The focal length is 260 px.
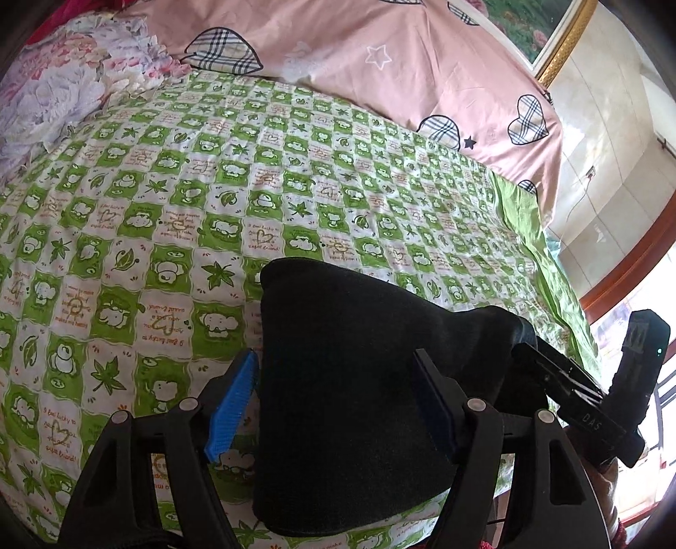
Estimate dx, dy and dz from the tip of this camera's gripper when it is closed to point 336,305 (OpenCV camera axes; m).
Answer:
(0.003, -0.023, 0.010)

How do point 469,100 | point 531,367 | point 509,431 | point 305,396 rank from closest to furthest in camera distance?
1. point 509,431
2. point 305,396
3. point 531,367
4. point 469,100

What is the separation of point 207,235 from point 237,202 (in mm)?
57

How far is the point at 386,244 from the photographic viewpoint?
316mm

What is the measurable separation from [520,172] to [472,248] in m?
0.58

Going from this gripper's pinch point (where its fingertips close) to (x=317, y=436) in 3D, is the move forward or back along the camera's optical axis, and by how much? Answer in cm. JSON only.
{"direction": "back", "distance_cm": 2.8}

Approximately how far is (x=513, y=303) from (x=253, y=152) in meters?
0.46

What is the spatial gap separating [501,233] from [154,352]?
65.5cm

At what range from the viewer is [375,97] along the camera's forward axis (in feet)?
1.49

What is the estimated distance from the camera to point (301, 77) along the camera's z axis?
39.0 cm

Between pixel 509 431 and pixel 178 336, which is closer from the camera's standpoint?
pixel 509 431

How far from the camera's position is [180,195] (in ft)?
0.72

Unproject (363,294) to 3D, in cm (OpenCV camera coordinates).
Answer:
(1.8, 0.6, 15.0)

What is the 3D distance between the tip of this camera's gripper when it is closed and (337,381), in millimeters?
18

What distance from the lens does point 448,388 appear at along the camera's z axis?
83 millimetres

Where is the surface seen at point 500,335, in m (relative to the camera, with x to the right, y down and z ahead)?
(0.128, 0.039, 0.165)

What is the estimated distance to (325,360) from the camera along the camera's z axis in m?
0.12

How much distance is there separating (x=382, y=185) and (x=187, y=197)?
304 mm

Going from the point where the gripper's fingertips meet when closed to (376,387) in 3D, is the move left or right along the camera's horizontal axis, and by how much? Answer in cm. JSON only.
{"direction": "right", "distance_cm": 2.2}

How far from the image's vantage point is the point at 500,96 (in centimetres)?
48.3

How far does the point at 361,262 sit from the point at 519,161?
813mm

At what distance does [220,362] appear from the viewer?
0.16 metres

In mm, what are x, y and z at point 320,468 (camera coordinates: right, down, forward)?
(-5, 80, 93)

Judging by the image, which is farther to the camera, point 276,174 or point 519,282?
point 519,282

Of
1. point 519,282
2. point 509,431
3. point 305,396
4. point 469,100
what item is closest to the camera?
point 509,431

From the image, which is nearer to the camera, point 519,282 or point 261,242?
point 261,242

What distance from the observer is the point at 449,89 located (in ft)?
1.51
